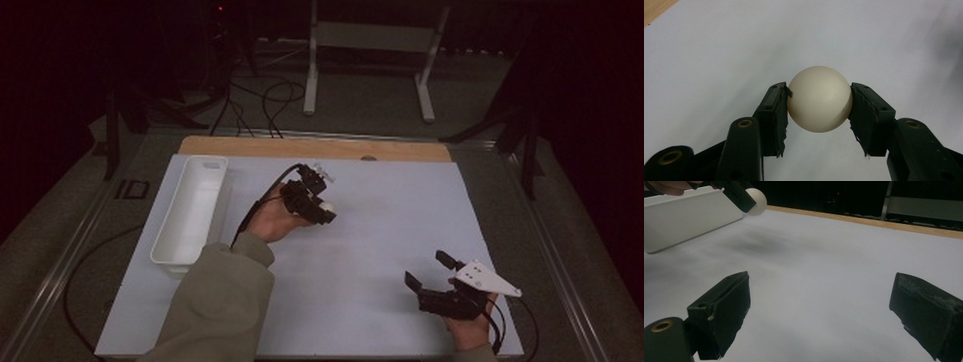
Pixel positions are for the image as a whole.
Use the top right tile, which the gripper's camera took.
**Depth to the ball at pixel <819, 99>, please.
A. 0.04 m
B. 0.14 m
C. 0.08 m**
C. 0.08 m

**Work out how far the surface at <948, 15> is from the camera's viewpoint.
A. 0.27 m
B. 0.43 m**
A. 0.27 m

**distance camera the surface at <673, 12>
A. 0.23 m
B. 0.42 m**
A. 0.23 m

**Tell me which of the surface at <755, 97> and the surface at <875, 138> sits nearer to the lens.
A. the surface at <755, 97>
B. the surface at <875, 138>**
B. the surface at <875, 138>

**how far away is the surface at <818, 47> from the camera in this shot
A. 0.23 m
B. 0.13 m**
A. 0.23 m

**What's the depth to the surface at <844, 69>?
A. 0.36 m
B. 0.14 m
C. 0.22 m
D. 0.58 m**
C. 0.22 m

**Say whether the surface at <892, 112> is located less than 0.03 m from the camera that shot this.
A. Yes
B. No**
B. No

